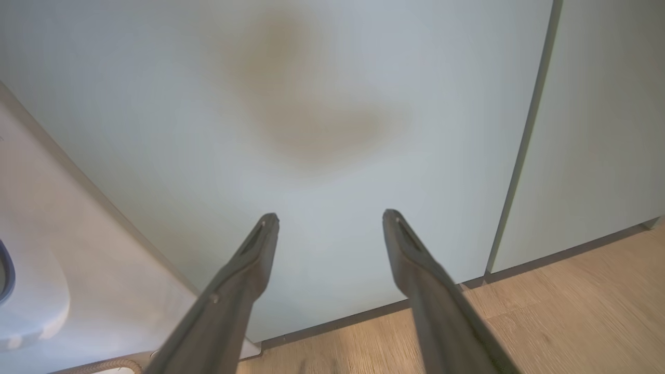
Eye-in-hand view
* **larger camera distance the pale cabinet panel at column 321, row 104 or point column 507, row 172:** point column 507, row 172
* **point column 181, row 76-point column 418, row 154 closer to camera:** point column 181, row 76
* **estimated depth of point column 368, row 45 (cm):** 19
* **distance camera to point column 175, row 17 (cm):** 16
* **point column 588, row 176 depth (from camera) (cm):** 33
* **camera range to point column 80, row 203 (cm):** 22
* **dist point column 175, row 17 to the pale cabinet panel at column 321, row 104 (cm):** 11
